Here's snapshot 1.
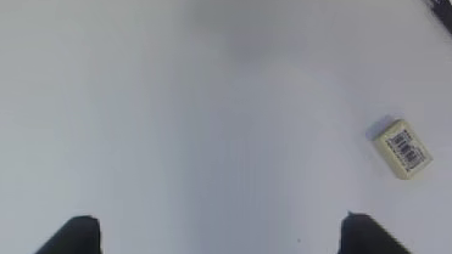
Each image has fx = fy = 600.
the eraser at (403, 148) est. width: 1.3 inches
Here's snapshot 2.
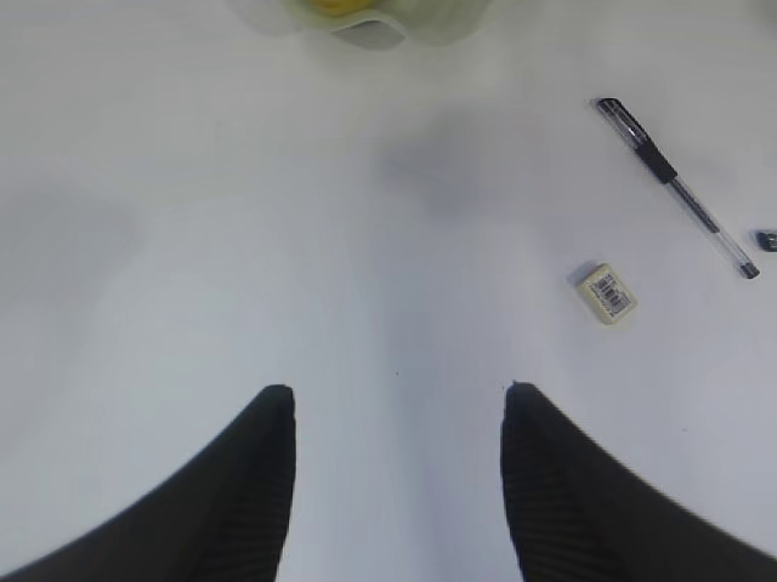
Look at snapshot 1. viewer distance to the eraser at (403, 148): 14.5 inches
